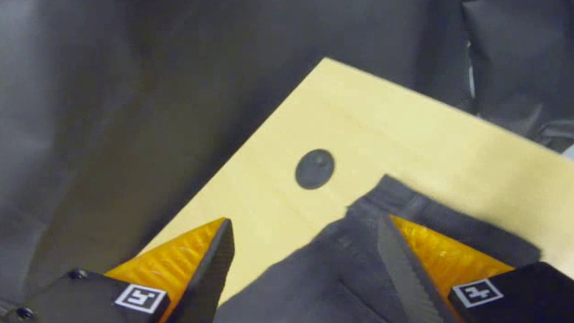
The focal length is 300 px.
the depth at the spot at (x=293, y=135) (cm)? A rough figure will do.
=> It's roughly 41 cm from the lens.
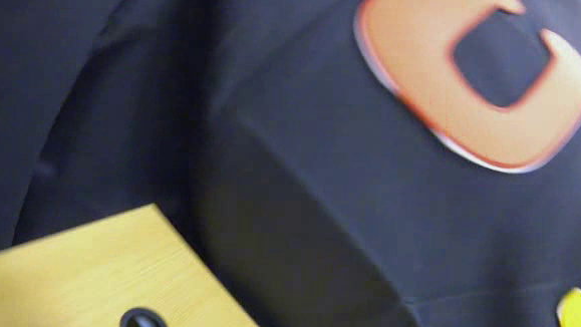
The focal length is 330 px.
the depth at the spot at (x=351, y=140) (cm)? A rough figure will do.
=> It's roughly 34 cm from the lens.
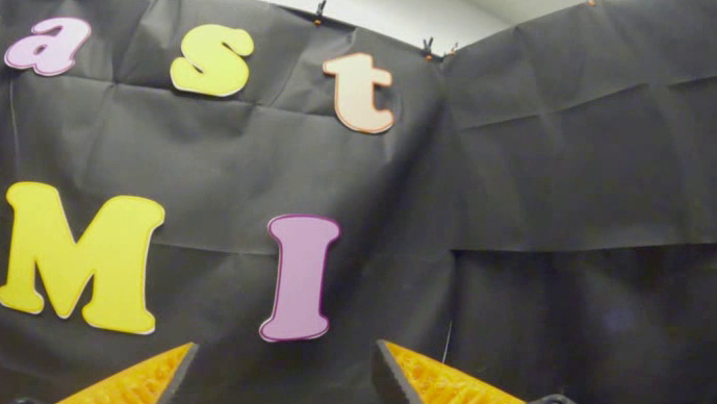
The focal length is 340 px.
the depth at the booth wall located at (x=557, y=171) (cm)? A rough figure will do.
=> It's roughly 90 cm from the lens.
